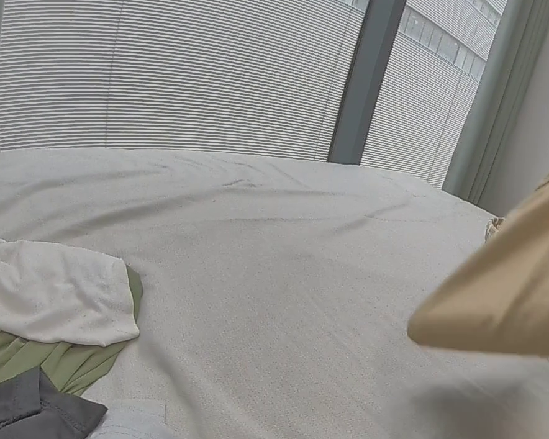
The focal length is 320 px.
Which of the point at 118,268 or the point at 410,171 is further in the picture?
the point at 410,171

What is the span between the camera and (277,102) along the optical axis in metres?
1.357

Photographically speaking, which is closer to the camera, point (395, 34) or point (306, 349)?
point (306, 349)

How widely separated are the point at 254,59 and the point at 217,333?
1201 mm

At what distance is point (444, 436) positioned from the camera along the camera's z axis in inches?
7.48

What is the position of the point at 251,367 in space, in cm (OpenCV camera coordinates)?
(-2.5, 12.1, 25.8)

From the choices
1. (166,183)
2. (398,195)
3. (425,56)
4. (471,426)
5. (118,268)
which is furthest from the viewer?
(425,56)

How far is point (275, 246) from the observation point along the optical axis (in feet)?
1.569

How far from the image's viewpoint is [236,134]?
1325 mm

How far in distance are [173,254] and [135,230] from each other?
0.088 m

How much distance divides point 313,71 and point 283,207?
95.9 cm

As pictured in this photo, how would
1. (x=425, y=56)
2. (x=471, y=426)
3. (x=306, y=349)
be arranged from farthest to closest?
(x=425, y=56)
(x=306, y=349)
(x=471, y=426)

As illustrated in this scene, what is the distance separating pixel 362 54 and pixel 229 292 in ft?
4.513

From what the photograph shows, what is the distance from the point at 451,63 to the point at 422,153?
1.718 feet

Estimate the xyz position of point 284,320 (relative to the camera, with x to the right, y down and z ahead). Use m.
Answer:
(0.008, 0.101, 0.322)

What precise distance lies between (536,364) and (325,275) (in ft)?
0.975

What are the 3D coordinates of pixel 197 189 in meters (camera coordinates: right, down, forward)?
(-0.153, -0.060, 0.670)

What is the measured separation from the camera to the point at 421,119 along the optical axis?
157.8cm

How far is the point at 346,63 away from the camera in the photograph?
142.3 centimetres

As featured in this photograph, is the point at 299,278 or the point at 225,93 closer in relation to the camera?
the point at 299,278

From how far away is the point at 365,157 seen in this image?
5.010 feet

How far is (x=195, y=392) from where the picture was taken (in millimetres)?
229

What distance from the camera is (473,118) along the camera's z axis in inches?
61.09
